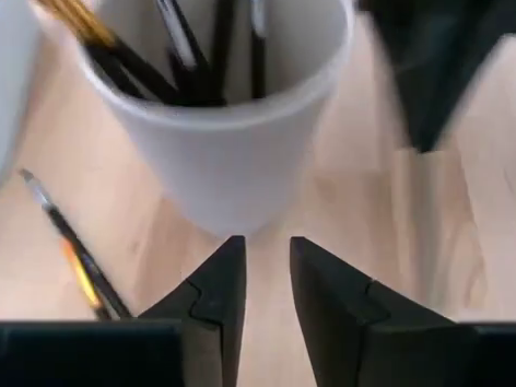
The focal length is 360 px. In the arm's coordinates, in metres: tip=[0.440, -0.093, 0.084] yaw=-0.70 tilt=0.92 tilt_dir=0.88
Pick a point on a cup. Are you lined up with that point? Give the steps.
Cup: at (223, 153)
Going straight down, the gripper lands at: (259, 321)
Offset right in the image ~ -0.015 m
Offset up in the image ~ 0.035 m
Image right, in the arm's axes = (cos(yaw), sin(yaw)) = (cos(-0.70), sin(-0.70)) = (0.765, -0.644)
Image up, in the arm's axes = (-sin(yaw), cos(yaw)) = (0.644, 0.765)
Move = offset right * image right + offset up * image up = -0.015 * (0.765, -0.644) + 0.035 * (0.644, 0.765) = (0.011, 0.036) m
New position = tip + move = (0.440, -0.093) + (0.011, 0.036) = (0.451, -0.057) m
Length of the move = sqrt(0.011**2 + 0.036**2) = 0.038 m
Lined up (within 0.02 m)? 0.038 >= 0.02, so no
